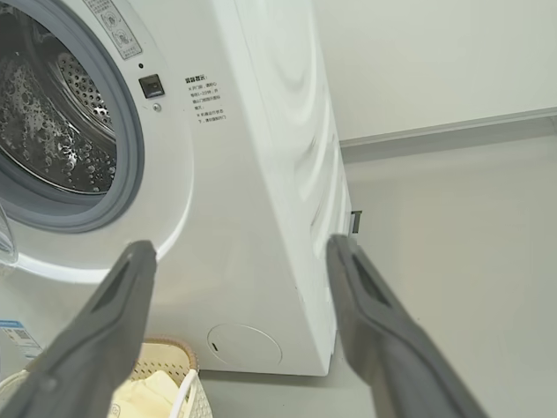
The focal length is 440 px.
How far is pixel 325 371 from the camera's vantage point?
611mm

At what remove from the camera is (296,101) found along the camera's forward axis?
547 millimetres

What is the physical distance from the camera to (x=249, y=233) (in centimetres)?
48.8

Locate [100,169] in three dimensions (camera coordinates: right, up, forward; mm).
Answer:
(-235, 52, 561)

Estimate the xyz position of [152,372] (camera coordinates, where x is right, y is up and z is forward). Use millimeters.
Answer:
(-184, -236, 630)

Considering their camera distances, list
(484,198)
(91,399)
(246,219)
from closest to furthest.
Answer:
(91,399) → (246,219) → (484,198)

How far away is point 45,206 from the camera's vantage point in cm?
57.0

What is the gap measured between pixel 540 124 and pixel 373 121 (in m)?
0.40

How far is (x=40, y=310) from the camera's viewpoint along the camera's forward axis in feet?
2.23

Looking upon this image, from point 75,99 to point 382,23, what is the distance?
2.174 feet

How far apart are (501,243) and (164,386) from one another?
60.1 centimetres

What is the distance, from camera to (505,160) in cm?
99.8

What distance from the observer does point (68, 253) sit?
61.1 cm

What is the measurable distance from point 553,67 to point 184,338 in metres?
0.90

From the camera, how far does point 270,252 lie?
0.50m

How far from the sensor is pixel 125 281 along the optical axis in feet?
0.30

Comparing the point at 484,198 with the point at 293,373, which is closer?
the point at 293,373

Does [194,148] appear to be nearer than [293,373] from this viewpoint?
Yes

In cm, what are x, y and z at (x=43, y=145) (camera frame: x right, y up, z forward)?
(-32.3, 8.7, 57.6)

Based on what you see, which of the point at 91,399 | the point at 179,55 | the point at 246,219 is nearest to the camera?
the point at 91,399

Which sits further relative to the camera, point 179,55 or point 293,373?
point 293,373

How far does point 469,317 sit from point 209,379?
0.41 m

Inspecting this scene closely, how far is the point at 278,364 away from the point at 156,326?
18.1cm
